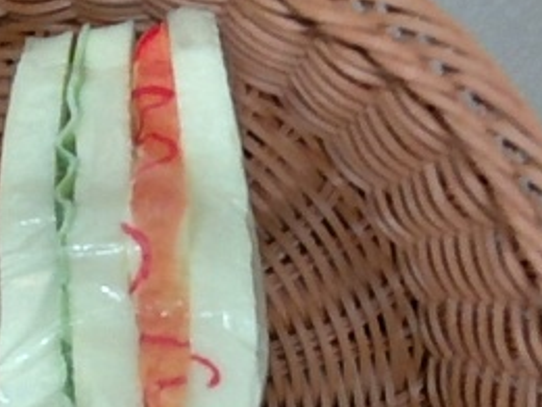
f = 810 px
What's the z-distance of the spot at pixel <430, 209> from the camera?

20.2 cm

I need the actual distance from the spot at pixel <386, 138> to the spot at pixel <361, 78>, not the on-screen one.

2.0 cm

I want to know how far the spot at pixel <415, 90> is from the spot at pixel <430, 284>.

6.6 cm

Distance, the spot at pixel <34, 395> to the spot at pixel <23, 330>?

1.2 cm

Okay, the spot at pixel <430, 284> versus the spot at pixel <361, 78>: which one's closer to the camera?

the spot at pixel <361, 78>

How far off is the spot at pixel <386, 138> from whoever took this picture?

19.7 cm

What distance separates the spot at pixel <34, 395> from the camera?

13.8 cm

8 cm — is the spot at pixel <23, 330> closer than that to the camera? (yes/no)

no

